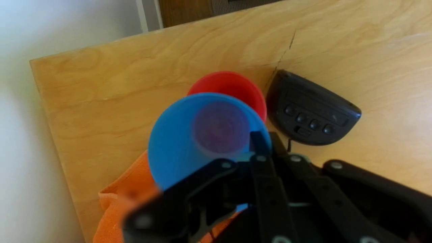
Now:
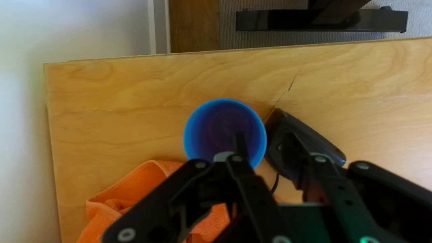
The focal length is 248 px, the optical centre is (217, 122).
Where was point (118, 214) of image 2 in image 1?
[132, 202]
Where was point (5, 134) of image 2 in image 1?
[8, 138]
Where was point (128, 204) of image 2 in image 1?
[139, 190]
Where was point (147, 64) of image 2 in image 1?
[135, 43]
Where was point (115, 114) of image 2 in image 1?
[112, 102]
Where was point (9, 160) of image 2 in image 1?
[17, 163]
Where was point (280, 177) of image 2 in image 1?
[292, 142]
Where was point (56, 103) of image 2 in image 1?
[50, 100]
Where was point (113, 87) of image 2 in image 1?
[105, 74]
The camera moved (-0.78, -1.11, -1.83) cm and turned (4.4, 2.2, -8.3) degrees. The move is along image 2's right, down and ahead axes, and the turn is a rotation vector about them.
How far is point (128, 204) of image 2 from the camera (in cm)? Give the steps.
Match in image 1: (139, 190)
Lens distortion: small
With the camera's turn undone = (139, 190) rotated by (-4.4, -2.2, 8.3) degrees = (116, 199)
Shift in x = 116 - 128 = -12 px
Pixels from centre = 116 - 217 = -101 px
Depth = (focal length * move right - pixels from centre * move ahead) / shift = (248 * (-0.78) - (-101) * (-1.83)) / (-12) = (-193.44 - 184.83) / (-12) = -378.27 / (-12) = 31.5 cm
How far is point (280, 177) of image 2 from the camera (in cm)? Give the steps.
Match in image 1: (292, 142)
Lens distortion: small
With the camera's turn undone = (292, 142) rotated by (-4.4, -2.2, 8.3) degrees = (277, 171)
Shift in y = 171 - 177 = -6 px, too small to triangulate
Estimated depth ≈ 32.6 cm
